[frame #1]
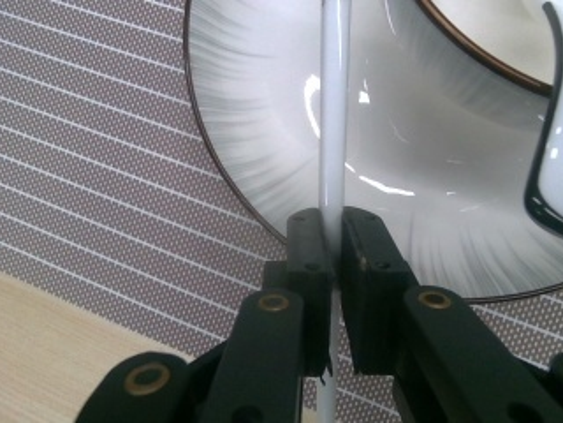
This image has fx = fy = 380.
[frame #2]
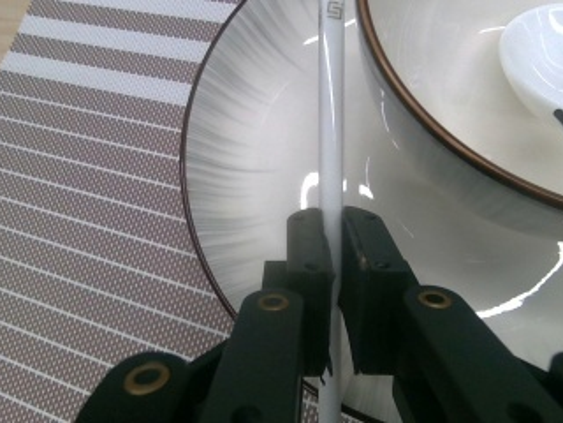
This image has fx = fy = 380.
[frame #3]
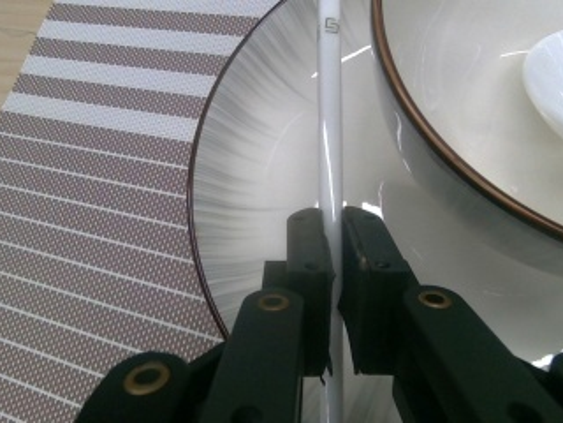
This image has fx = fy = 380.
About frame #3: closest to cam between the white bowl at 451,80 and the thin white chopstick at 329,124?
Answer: The thin white chopstick
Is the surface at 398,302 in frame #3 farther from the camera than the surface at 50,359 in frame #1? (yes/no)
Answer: No
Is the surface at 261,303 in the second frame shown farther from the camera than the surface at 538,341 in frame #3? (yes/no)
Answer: No
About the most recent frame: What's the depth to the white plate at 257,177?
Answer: 5.6 inches
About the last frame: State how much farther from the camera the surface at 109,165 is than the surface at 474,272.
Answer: 2.1 inches
